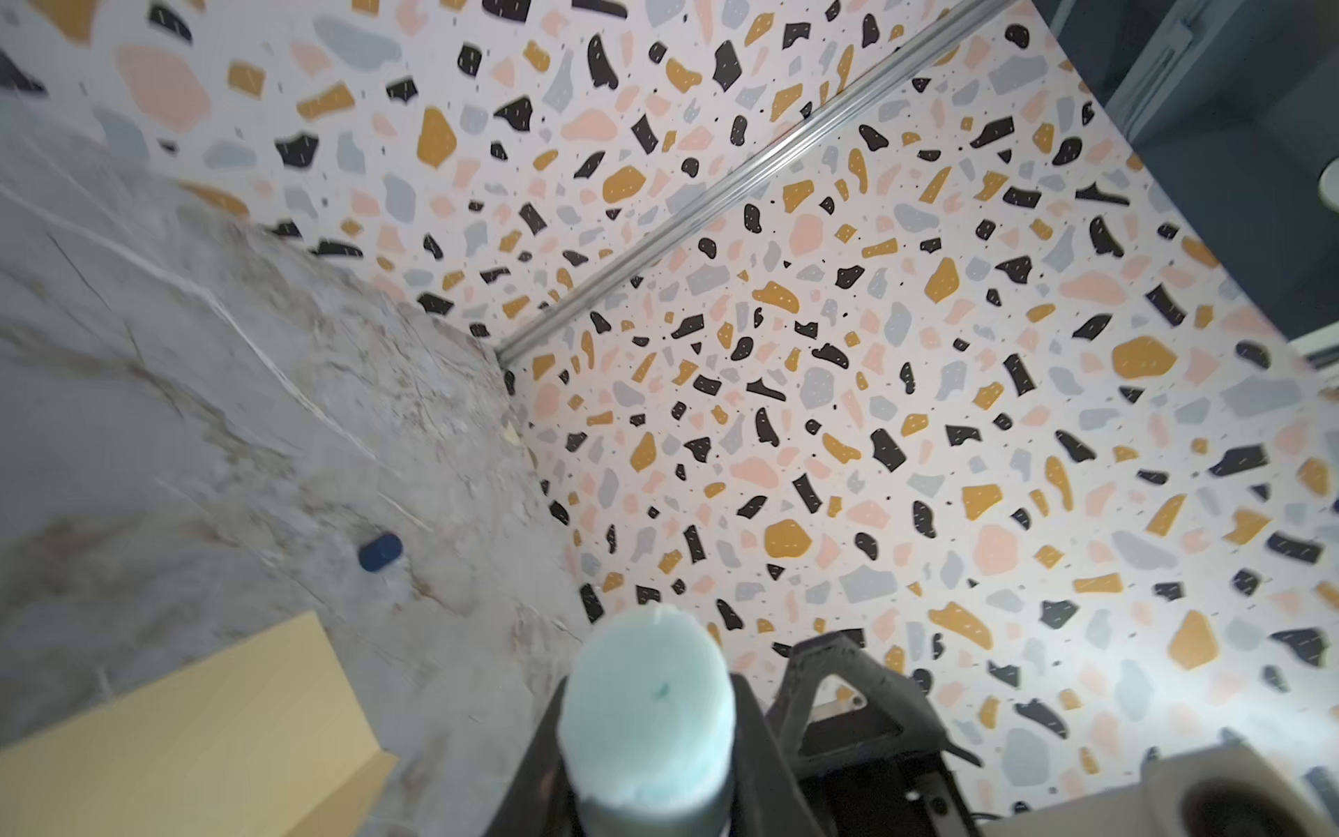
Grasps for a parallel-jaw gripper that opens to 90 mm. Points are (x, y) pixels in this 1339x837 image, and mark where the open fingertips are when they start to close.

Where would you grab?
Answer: [[358, 531], [390, 579]]

